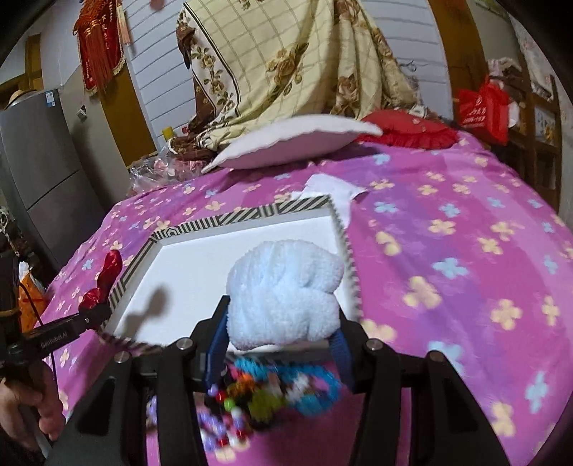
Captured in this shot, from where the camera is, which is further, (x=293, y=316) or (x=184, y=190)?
(x=184, y=190)

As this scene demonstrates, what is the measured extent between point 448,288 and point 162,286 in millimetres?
375

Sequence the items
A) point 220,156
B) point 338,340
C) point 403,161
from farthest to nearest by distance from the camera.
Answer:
point 220,156
point 403,161
point 338,340

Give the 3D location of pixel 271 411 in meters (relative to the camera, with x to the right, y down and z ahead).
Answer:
(-0.004, 0.110, 0.114)

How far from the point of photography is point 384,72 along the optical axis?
627 millimetres

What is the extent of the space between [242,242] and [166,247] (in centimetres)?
16.8

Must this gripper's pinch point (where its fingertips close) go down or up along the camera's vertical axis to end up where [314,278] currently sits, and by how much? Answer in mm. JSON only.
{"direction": "up", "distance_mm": 21}

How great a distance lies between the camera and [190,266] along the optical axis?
316mm

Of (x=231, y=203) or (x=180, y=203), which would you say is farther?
(x=180, y=203)

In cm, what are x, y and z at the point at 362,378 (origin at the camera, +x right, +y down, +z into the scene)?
(3.0, 4.7, 6.2)

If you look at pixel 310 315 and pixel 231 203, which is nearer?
pixel 310 315

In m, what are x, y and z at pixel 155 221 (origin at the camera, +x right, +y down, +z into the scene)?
(-0.307, -0.059, 0.495)

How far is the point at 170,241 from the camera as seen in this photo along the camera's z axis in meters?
0.382

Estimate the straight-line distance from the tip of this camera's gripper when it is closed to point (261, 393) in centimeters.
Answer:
7.0

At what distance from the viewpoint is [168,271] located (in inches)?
12.67

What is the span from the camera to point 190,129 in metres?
0.935

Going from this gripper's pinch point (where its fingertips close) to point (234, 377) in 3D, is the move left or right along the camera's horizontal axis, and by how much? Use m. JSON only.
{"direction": "left", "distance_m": 0.036}

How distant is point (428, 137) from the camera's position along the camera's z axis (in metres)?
0.443

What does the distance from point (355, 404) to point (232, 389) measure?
96mm

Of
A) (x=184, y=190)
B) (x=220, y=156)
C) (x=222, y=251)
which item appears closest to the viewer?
(x=222, y=251)

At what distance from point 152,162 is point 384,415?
1173 mm

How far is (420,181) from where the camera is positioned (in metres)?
0.350

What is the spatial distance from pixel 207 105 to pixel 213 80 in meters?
0.129

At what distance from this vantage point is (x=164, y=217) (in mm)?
497

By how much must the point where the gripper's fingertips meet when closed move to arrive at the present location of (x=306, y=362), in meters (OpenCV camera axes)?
(0.023, 0.058, 0.027)

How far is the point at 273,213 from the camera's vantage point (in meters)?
0.333

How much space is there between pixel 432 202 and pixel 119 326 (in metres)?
0.528
